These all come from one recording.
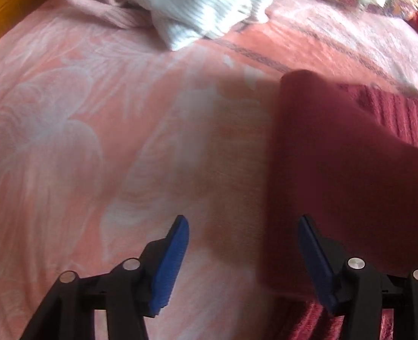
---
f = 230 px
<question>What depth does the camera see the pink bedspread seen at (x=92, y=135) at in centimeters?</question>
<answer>approximately 19.2 cm</answer>
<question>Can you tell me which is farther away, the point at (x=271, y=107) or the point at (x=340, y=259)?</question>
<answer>the point at (x=271, y=107)</answer>
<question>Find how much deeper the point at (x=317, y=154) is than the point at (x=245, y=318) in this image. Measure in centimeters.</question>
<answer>approximately 2.3 cm</answer>
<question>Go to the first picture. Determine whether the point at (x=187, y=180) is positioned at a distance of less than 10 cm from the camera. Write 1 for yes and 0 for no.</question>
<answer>0</answer>
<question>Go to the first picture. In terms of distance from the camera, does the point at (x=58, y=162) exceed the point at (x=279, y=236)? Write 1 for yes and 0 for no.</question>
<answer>1</answer>
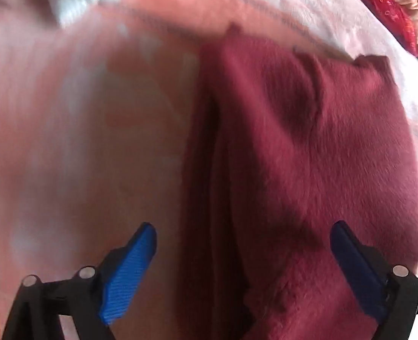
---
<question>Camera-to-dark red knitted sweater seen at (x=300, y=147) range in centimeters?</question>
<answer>approximately 14.0 cm</answer>
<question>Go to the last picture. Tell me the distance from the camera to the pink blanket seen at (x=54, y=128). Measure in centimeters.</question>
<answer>approximately 14.2 cm</answer>
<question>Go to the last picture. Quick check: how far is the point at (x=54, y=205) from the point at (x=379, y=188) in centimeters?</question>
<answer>approximately 23.4 cm</answer>
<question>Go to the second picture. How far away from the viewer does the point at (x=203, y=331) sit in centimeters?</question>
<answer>approximately 13.7 cm</answer>
